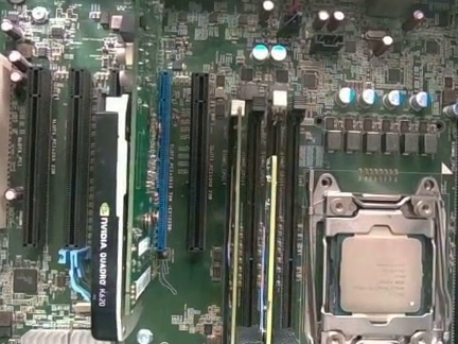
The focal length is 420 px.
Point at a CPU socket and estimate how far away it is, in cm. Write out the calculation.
Position in the image: (380, 276)
Opposite edges: (303, 269), (446, 272)
Size in pixels = √((446 − 303)² + (272 − 269)²) = 143 px
Actual size ≈ 7.8 cm
Depth = focal length × actual size ÷ size in pixels = 420 × 7.8 ÷ 143 = 22.9 cm
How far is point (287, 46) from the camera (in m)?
0.223
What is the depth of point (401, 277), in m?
0.218
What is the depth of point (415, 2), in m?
0.225
